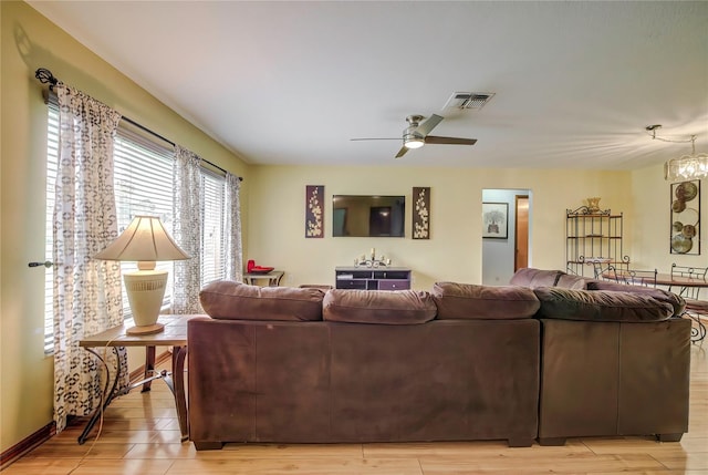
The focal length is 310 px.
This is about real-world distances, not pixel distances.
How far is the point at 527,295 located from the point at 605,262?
15.3ft

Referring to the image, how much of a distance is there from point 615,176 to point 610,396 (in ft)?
17.1

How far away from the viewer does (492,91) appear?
8.48 ft

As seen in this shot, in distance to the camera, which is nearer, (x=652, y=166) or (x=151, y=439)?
(x=151, y=439)

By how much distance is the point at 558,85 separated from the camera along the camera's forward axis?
2492mm

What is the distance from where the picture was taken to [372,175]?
5.38 meters

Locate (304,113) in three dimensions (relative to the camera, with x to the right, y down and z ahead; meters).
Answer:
(-0.49, -1.23, 3.09)

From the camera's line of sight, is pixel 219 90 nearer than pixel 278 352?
No

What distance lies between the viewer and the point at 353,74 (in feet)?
7.72

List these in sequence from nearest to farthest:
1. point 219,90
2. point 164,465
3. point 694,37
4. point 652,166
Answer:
point 164,465
point 694,37
point 219,90
point 652,166

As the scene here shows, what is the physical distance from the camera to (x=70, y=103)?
1.82 meters

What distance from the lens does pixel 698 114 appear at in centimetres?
297

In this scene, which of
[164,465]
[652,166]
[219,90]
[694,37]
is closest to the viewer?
[164,465]

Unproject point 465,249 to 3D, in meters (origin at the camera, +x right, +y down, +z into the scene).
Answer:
(1.93, 0.21, 5.40)

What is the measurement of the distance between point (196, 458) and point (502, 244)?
6273 millimetres

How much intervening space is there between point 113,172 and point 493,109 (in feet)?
10.4

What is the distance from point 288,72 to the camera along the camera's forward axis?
2.33m

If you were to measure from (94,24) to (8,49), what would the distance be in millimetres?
457

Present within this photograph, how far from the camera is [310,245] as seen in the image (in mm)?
5352

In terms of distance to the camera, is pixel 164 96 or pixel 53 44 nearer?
pixel 53 44

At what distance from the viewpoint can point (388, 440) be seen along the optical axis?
169cm

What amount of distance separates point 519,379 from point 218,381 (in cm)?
163

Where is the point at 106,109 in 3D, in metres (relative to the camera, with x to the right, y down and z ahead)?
(-1.66, -0.86, 2.09)
